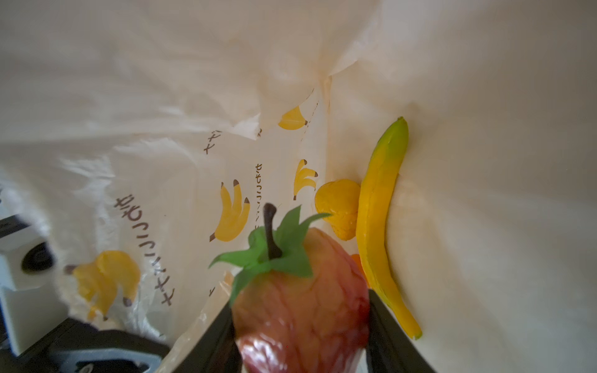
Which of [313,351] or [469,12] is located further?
[469,12]

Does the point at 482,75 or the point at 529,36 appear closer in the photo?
the point at 529,36

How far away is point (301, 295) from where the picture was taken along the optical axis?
70mm

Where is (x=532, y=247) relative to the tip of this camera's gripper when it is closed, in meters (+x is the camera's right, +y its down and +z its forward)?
(0.129, -0.016, 0.023)

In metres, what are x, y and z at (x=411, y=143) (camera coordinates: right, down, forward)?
(0.096, -0.032, 0.191)

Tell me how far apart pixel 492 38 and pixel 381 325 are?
159mm

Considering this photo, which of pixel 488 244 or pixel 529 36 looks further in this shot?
pixel 488 244

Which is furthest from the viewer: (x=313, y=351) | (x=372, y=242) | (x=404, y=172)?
(x=372, y=242)

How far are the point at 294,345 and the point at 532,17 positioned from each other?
0.582 feet

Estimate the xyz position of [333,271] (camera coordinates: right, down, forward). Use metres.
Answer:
(0.010, 0.031, 0.077)

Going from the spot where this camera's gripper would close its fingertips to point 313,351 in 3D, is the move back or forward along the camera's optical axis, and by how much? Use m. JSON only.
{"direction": "back", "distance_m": 0.030}

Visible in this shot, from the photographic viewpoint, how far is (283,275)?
0.074 meters

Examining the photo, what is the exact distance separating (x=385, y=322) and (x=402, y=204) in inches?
6.47

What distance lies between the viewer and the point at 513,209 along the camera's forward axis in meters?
0.123

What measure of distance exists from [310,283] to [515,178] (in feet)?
0.440

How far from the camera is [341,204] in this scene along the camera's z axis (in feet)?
0.877

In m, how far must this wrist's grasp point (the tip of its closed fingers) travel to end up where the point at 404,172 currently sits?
0.157

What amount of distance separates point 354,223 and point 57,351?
26.6 centimetres

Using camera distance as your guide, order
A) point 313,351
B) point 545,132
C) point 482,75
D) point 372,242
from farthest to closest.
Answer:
point 372,242 → point 482,75 → point 545,132 → point 313,351

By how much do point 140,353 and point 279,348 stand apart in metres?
0.143

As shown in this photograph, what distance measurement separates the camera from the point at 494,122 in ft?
0.417

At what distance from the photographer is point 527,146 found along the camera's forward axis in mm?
114

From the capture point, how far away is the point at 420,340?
213 mm

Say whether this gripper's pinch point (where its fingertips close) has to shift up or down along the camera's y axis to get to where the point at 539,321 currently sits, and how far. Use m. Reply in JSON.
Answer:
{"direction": "down", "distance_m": 0.025}

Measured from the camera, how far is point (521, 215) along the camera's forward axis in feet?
0.394

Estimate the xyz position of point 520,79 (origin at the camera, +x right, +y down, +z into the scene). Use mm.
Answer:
(117, -52, 113)

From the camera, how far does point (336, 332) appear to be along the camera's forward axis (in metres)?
0.067
